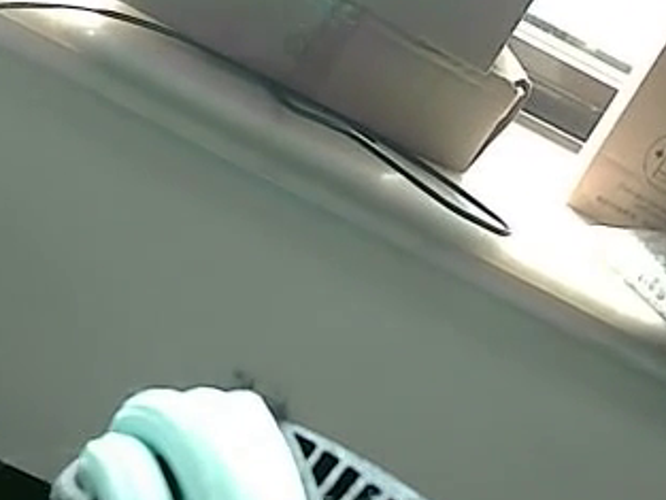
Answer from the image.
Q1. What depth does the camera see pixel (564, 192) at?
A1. 51cm

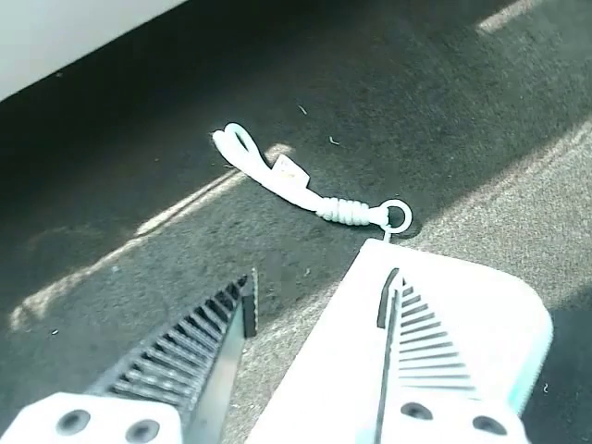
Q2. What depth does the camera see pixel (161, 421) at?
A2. 7cm

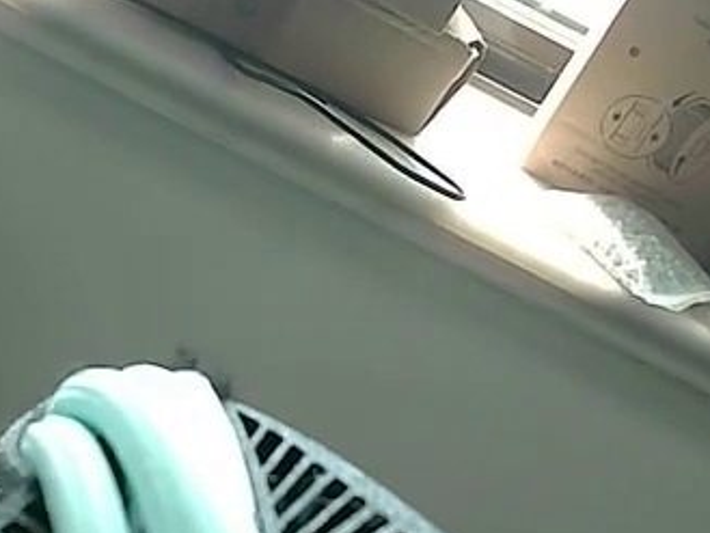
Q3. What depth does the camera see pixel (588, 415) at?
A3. 48cm

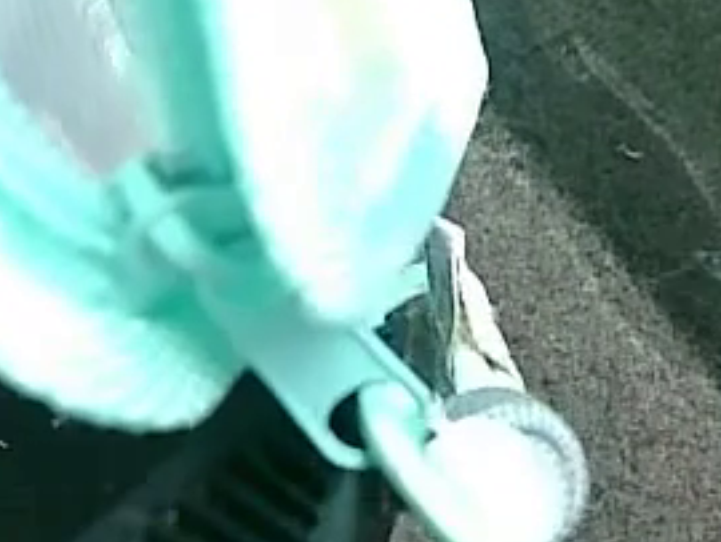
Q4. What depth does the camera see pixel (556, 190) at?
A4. 27cm

